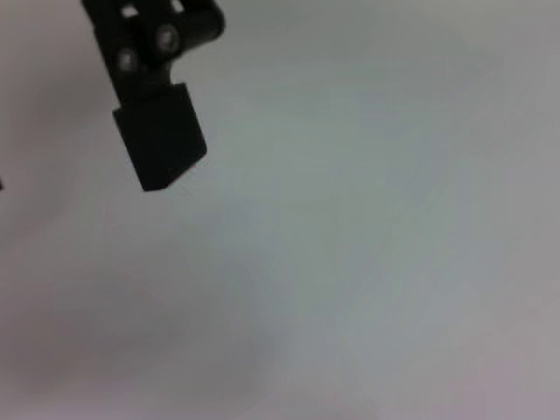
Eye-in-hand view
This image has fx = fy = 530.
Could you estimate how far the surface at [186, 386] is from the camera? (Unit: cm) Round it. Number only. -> 21
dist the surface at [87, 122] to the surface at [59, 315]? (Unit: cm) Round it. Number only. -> 8
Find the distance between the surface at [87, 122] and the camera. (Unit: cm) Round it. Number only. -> 23
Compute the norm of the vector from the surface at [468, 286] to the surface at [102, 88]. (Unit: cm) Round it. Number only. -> 17
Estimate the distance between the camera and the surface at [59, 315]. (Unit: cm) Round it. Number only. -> 22
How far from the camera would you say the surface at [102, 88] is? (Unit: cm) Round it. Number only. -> 23
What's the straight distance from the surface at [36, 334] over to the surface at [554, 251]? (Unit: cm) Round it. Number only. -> 21
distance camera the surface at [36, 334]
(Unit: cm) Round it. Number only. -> 22
